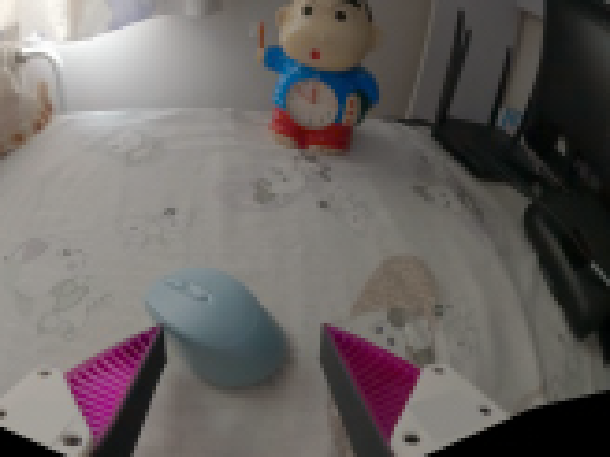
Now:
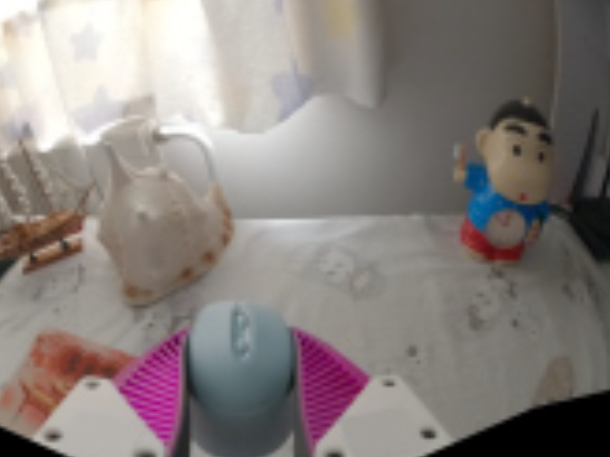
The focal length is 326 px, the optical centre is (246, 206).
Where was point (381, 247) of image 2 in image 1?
[175, 129]
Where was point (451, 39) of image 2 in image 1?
out of view
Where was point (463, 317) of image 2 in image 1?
[246, 188]
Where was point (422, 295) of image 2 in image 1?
[201, 166]
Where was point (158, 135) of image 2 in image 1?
[19, 56]
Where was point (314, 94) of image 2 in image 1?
[156, 13]
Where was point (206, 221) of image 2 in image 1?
[19, 102]
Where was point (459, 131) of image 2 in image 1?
hidden
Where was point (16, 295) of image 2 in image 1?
out of view
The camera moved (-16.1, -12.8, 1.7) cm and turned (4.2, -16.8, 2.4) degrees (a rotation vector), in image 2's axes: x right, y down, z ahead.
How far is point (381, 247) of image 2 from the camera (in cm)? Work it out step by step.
Match in image 1: (175, 129)
Lens distortion: too large to triangulate
Depth by eye ≈ 42.7 cm
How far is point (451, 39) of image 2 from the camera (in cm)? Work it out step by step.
Match in image 1: out of view, so can't triangulate
Depth by eye ≈ 47.2 cm
